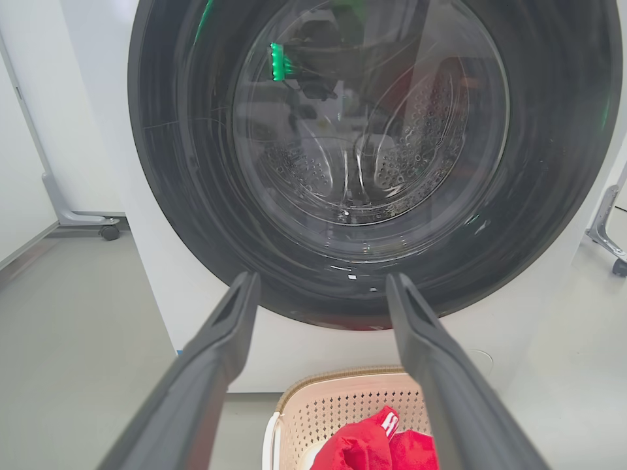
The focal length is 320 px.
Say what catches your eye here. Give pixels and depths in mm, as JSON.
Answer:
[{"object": "door", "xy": [185, 164], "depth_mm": 337}, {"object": "basket", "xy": [330, 405], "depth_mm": 466}, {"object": "wheeled stand leg", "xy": [612, 251], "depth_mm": 893}]

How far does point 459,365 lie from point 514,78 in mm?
333

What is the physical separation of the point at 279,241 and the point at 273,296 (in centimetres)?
6.9

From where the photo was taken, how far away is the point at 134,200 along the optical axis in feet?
1.27

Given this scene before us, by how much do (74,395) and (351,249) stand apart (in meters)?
0.58

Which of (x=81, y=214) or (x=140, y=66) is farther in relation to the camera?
(x=81, y=214)

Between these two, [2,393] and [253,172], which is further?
[2,393]

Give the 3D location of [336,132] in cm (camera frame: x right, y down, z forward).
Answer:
(2.8, -12.2, 37.9)

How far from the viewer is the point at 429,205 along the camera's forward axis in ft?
1.34

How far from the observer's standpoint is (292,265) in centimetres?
40.1

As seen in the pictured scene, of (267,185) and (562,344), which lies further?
(562,344)

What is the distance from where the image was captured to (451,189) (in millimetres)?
392

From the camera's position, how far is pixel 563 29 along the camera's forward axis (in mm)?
242

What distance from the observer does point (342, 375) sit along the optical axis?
0.46 meters

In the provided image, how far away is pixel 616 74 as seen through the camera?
0.25 meters

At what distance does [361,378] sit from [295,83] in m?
0.40

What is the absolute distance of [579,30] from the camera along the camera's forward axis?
23.8 centimetres

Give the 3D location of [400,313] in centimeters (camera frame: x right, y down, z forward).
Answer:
(2.4, 2.1, 8.6)
